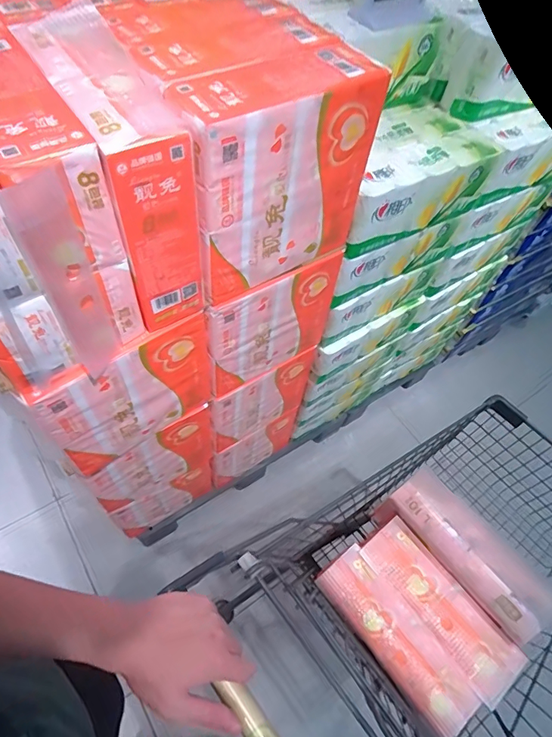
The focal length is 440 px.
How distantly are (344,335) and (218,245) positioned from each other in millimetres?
540

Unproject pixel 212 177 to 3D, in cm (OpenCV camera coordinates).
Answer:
(-7.3, -21.8, 49.6)

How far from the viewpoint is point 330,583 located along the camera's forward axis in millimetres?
738

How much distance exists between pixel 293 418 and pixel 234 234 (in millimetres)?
795

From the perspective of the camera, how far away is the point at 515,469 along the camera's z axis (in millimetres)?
1038

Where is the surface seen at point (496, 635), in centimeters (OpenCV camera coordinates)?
(35.5, 43.1, 70.1)

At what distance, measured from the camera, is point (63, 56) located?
1.582 feet

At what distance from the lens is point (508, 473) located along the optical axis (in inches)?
41.50

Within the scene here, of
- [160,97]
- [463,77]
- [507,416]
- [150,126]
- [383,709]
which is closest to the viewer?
[150,126]

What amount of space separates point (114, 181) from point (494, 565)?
760 mm

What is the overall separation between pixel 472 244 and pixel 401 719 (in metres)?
0.99

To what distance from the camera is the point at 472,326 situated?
1.59m

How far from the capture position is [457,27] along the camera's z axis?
812 millimetres

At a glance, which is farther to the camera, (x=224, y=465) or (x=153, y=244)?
(x=224, y=465)

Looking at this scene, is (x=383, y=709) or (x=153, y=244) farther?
(x=383, y=709)

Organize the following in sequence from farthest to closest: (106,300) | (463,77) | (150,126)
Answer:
(463,77) → (106,300) → (150,126)

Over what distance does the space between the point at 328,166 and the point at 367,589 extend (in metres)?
0.67

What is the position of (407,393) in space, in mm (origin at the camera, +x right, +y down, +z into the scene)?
(552, 103, 1820)

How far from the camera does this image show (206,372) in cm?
81.5

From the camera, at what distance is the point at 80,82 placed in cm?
46.3

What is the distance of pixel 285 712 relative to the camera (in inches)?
48.79

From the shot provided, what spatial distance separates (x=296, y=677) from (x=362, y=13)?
5.230 ft

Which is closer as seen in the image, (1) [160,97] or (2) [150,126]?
(2) [150,126]
